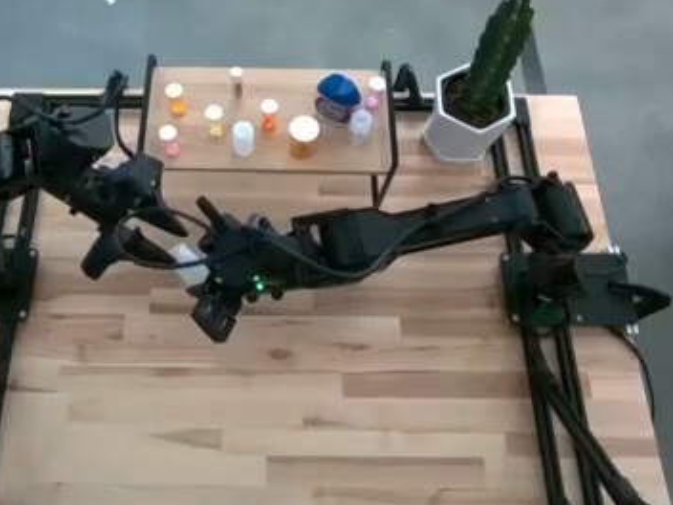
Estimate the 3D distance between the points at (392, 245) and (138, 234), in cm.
30.6
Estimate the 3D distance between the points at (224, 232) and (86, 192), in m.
0.176
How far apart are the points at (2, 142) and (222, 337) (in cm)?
34.3
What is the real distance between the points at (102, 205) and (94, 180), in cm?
3.2
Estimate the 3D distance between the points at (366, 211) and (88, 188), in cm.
33.2
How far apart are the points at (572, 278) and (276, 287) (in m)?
0.460
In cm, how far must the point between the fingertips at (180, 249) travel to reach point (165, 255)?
3.6
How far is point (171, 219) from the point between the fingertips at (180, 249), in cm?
4.3
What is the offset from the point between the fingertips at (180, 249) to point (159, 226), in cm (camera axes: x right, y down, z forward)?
-3.1, -3.0, 1.9
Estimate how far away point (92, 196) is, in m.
0.748
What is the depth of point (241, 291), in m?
0.751
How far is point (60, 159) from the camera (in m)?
0.704
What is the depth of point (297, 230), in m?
0.672
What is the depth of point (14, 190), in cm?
70.2
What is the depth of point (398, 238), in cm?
65.1
